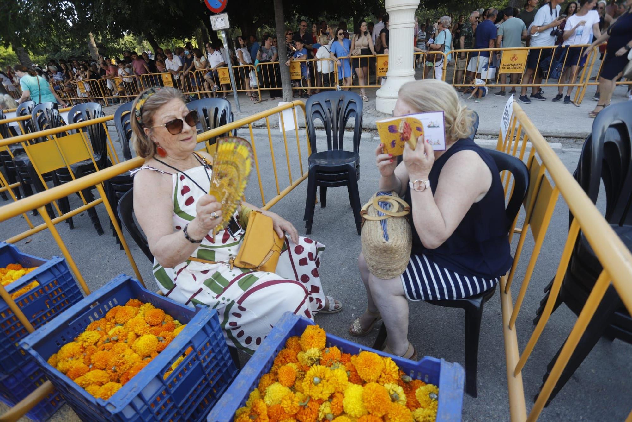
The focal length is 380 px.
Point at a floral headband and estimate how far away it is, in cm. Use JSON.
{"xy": [142, 101], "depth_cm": 116.9}
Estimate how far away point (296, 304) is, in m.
1.136
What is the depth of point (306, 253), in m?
1.398
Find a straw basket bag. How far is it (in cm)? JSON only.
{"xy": [386, 235], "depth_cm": 104.2}
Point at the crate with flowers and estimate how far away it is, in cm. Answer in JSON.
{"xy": [134, 356], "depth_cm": 95.1}
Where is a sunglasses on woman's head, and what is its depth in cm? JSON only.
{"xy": [180, 123], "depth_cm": 118.2}
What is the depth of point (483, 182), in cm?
99.2
